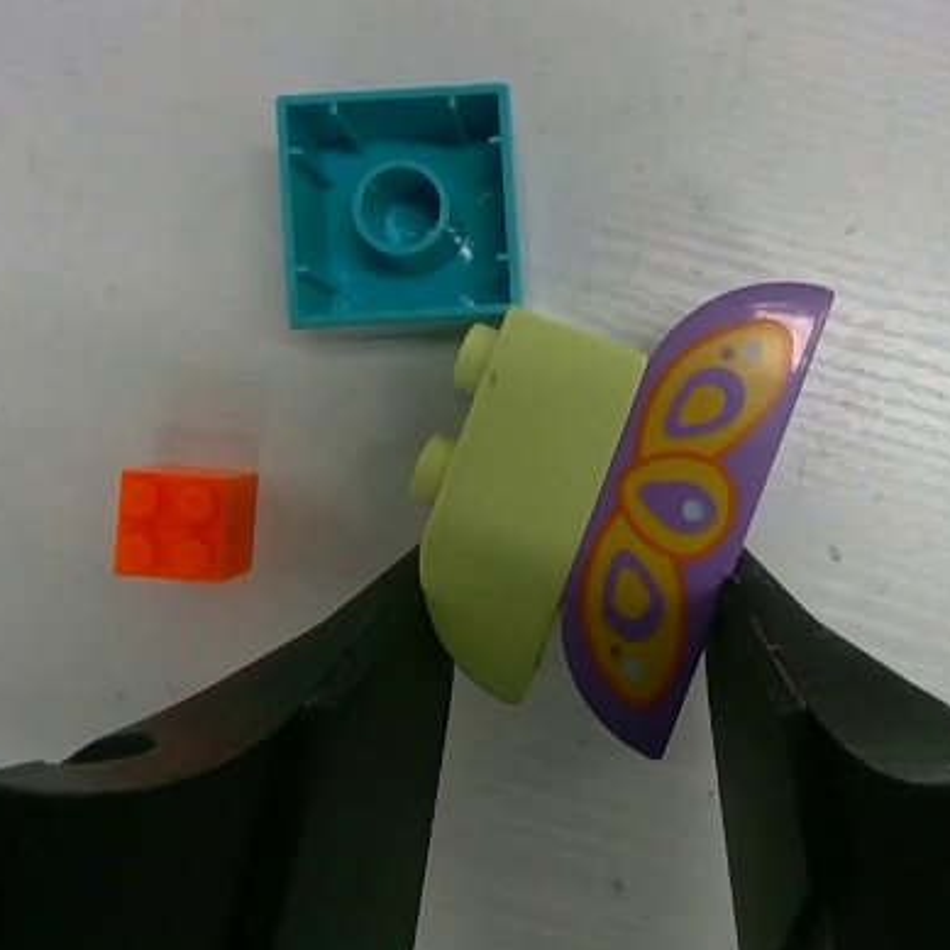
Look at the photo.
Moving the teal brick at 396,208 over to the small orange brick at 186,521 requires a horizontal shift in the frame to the left.
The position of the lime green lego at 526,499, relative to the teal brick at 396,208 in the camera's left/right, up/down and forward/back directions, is 2 centimeters to the right, 4 centimeters down and 2 centimeters back.
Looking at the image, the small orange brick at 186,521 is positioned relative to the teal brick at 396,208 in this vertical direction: down.
